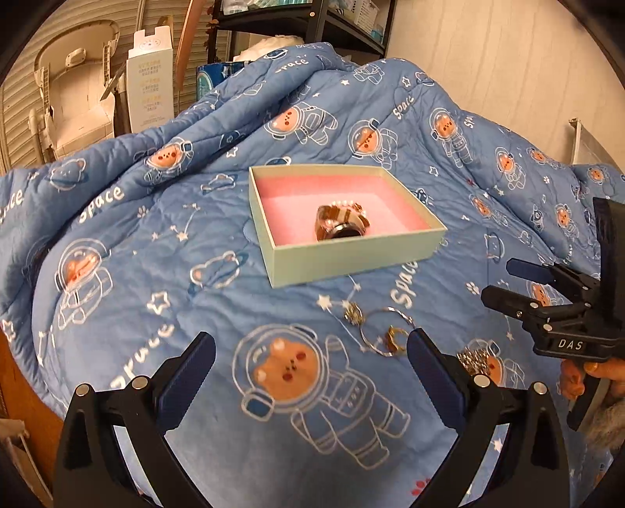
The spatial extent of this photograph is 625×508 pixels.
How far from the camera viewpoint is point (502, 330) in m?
0.21

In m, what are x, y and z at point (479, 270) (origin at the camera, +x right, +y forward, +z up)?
(0.236, 0.279, -0.010)

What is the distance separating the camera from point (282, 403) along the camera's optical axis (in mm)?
139

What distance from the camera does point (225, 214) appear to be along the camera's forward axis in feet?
0.88

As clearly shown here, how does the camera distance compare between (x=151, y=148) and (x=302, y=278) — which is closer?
(x=302, y=278)

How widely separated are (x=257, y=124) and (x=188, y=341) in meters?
0.36

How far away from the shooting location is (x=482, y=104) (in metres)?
0.82

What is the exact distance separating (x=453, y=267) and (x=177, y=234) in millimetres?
334

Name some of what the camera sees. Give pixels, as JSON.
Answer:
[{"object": "thin silver ring-shaped bracelet", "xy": [384, 330]}]

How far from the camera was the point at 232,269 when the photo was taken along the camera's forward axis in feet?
0.71

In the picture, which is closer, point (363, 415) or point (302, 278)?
point (363, 415)

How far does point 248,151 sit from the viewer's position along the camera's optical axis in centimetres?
34.1

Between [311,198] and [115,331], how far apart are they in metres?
0.28

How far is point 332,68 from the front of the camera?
41.6 centimetres

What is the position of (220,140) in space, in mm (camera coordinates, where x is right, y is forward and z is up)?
(-140, 313, 188)

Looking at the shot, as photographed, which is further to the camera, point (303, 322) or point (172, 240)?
point (172, 240)

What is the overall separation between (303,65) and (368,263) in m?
0.41

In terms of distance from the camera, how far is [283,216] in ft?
0.94
